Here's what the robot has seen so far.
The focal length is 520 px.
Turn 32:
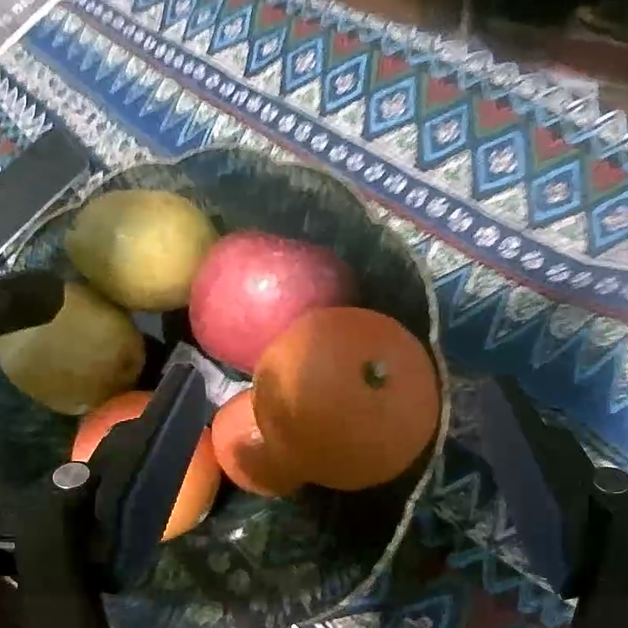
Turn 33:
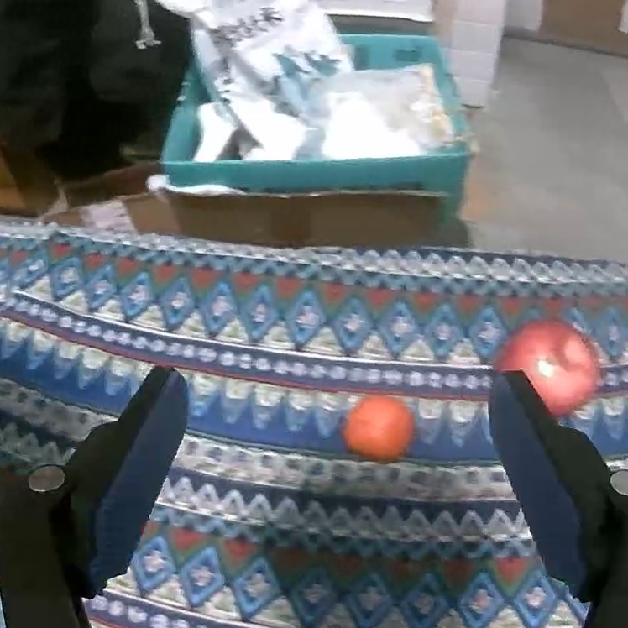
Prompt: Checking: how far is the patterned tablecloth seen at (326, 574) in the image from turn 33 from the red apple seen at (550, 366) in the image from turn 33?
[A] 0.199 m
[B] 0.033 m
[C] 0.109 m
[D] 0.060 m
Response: [A]

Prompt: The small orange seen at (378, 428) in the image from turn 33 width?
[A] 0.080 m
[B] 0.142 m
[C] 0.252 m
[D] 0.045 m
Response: [D]

